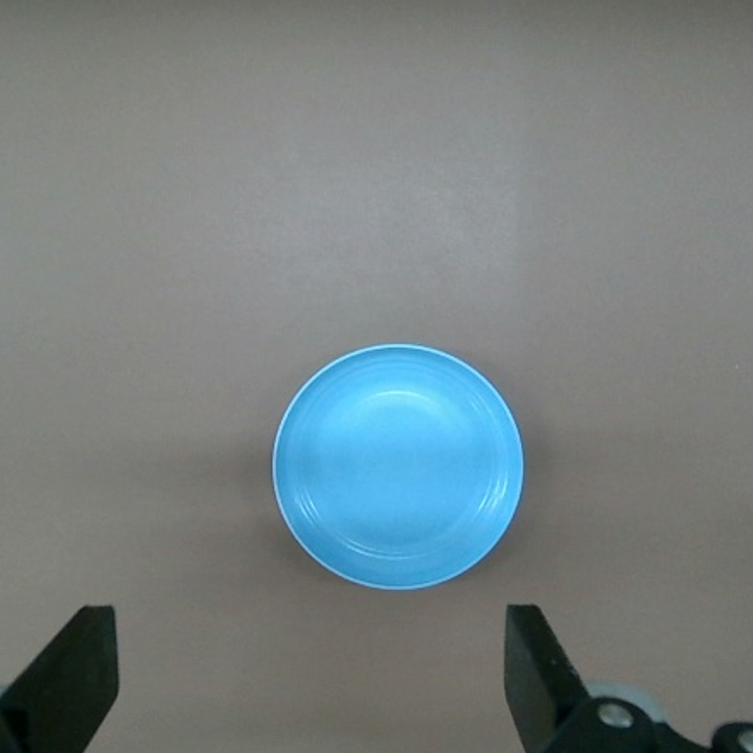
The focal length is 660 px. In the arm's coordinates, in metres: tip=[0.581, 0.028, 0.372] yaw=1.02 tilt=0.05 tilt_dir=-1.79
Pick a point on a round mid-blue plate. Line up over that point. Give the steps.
Round mid-blue plate: pixel (396, 448)
Where the gripper would land: (364, 399)
Offset right in the image ≈ 0.025 m
Offset up in the image ≈ -0.041 m
Image right, in the arm's axes = (cos(yaw), sin(yaw)) = (cos(1.02), sin(1.02)) = (0.523, 0.852)
Image up, in the arm's axes = (-sin(yaw), cos(yaw)) = (-0.852, 0.523)
Move = offset right × image right + offset up × image up = 0.025 × (0.523, 0.852) + (-0.041) × (-0.852, 0.523) = (0.048, 0.000) m
Goal = tip + move = (0.581, 0.028) + (0.048, 0.000) = (0.629, 0.028) m
Length of the move = √(0.048² + 0.000²) = 0.048 m
Lined up to begin with (within 0.02 m)? 0.048 ≥ 0.02, so no
